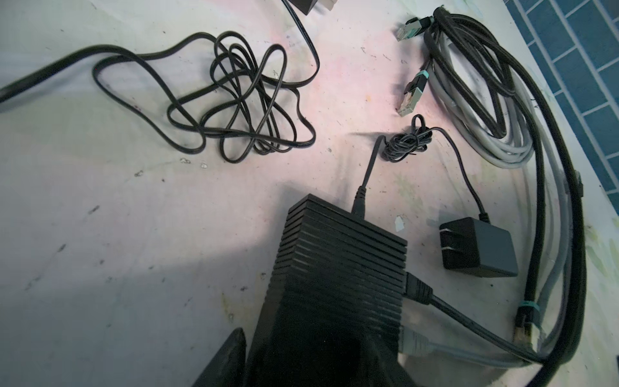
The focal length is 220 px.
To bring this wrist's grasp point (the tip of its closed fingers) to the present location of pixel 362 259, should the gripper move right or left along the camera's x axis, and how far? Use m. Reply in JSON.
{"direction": "right", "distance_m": 0.031}

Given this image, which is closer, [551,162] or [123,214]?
[123,214]

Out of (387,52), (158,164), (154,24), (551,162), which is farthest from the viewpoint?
(551,162)

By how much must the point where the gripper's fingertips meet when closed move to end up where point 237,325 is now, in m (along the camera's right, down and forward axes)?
(-0.030, 0.000, 0.010)

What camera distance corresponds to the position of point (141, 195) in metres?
0.10

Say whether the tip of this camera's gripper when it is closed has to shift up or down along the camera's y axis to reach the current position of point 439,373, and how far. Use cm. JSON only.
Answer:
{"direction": "down", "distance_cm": 5.0}

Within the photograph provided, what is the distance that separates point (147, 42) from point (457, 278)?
264 millimetres

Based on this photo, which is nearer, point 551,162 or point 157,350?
point 157,350

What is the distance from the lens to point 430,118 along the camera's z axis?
22.3 cm

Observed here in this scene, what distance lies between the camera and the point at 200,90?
0.13m

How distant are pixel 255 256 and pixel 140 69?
11.5 cm

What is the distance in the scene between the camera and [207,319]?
0.10m

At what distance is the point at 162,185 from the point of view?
10.7 centimetres

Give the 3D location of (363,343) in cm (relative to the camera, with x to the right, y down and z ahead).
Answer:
(2.5, 4.9, 8.7)

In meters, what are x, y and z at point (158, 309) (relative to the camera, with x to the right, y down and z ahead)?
(-0.062, 0.039, 0.094)

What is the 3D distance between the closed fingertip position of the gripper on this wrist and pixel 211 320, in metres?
0.04

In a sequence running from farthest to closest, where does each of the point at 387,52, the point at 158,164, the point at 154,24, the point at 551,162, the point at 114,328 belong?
the point at 551,162 > the point at 387,52 > the point at 154,24 > the point at 158,164 > the point at 114,328

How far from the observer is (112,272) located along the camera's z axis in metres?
0.09

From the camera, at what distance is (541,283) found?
22.5 cm

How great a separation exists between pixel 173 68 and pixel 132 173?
65 millimetres

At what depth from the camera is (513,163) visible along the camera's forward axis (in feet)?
0.84

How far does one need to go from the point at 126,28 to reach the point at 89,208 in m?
0.10

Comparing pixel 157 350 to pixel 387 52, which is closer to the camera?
pixel 157 350

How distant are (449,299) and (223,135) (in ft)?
0.64

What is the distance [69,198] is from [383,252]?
0.15 meters

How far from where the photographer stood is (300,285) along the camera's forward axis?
0.309 ft

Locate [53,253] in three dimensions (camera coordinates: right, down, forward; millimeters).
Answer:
(-98, 15, 85)
